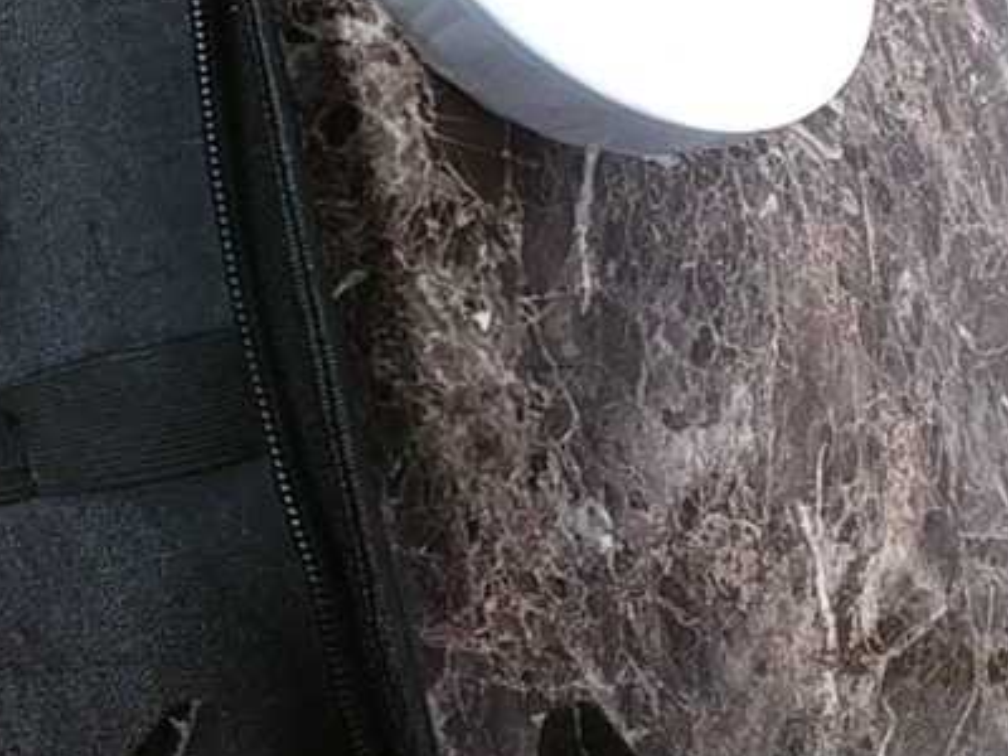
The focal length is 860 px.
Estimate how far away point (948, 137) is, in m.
0.258
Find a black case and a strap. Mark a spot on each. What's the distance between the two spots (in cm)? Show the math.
Black case: at (13, 505), depth ≈ 13.2 cm
Strap: at (165, 412), depth ≈ 12.8 cm
Gap in the image plane ≈ 3.3 cm
Depth gap = 13.2 − 12.8 = 0.4 cm
Total distance = √(gap in the image plane² + depth gap²) = √(3.3² + 0.4²) = 3.3 cm
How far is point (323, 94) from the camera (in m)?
0.181
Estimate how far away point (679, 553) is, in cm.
19.9
